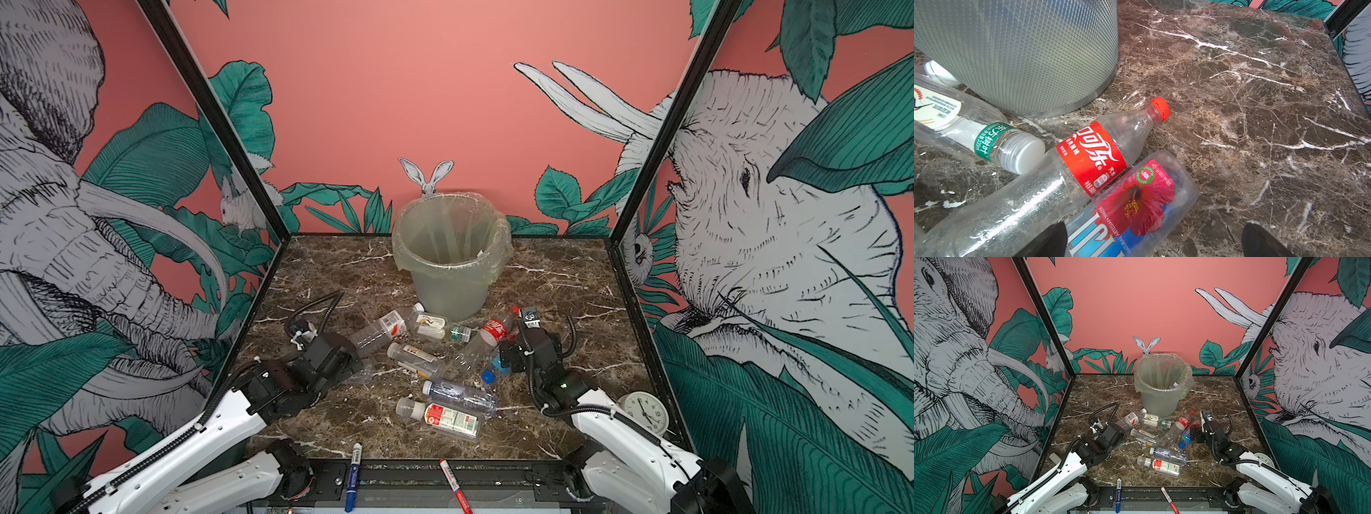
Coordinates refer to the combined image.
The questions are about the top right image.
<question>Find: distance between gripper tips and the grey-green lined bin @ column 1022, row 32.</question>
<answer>Looks like 182 millimetres.</answer>
